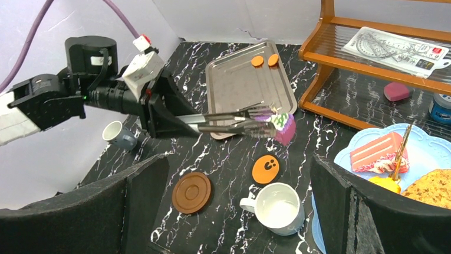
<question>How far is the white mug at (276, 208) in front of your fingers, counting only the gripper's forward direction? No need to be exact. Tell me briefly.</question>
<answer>Approximately 13 cm.</answer>
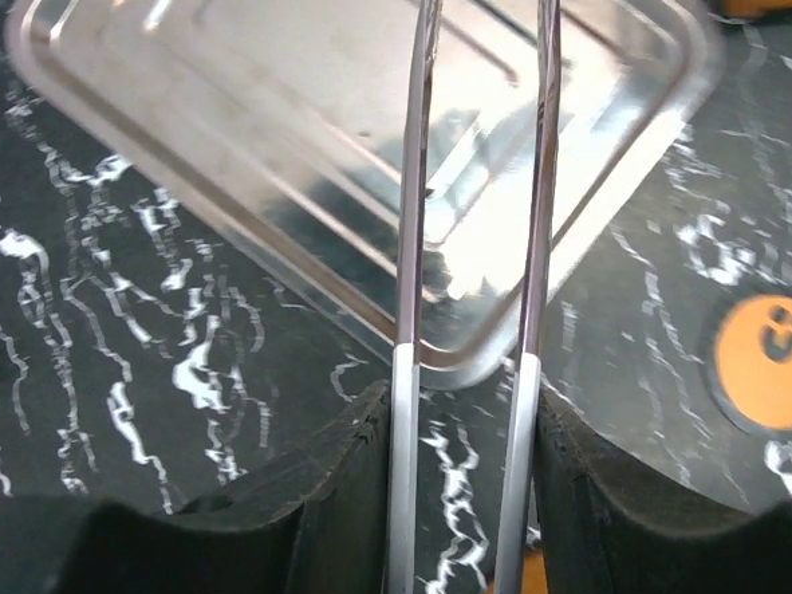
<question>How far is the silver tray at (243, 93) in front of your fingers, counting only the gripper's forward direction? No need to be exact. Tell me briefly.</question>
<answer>Approximately 24 cm.</answer>
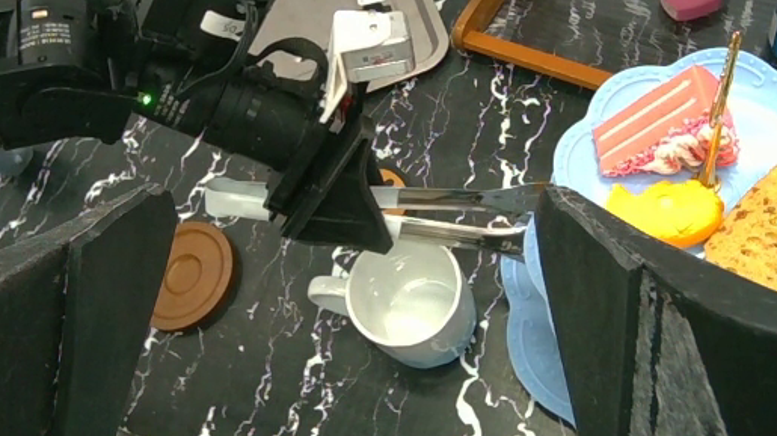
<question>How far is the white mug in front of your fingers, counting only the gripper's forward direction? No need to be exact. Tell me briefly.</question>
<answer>Approximately 15 cm.</answer>
